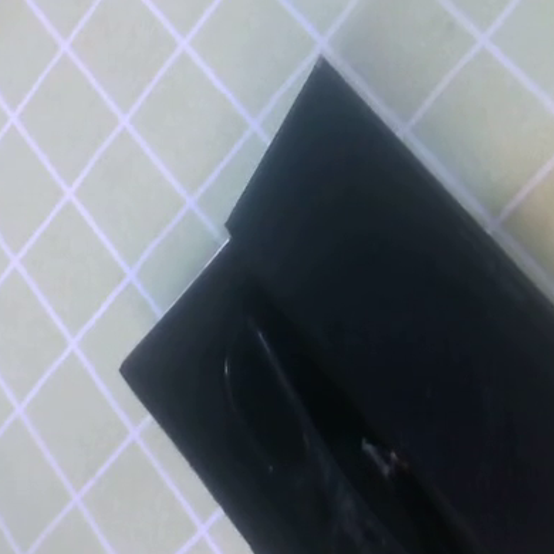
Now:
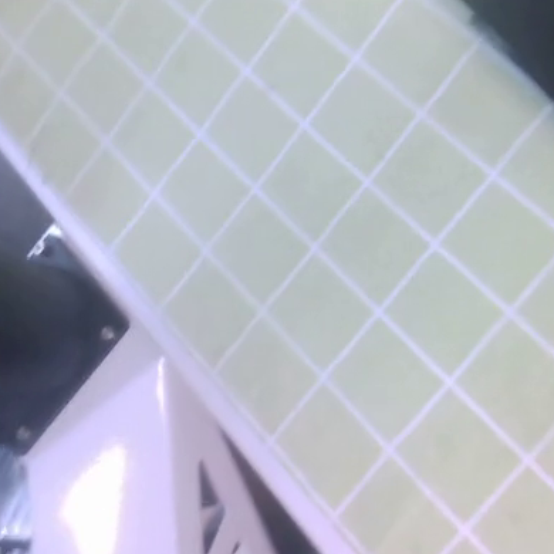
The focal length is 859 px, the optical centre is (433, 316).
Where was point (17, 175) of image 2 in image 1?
out of view
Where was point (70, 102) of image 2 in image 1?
out of view
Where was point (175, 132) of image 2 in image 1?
out of view
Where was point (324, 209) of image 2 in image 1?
[32, 522]
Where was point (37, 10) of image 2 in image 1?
out of view
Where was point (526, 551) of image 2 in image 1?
out of view
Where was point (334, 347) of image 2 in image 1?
out of view
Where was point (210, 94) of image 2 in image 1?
out of view
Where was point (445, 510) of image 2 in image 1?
out of view
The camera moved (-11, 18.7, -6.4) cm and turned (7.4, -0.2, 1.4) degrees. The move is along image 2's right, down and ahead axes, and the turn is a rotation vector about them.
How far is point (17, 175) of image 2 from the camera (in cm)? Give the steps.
In image 1: out of view, so can't triangulate
Depth by eye ≈ 51.6 cm
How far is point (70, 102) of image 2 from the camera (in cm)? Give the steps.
In image 1: out of view, so can't triangulate
Depth by eye ≈ 49.9 cm
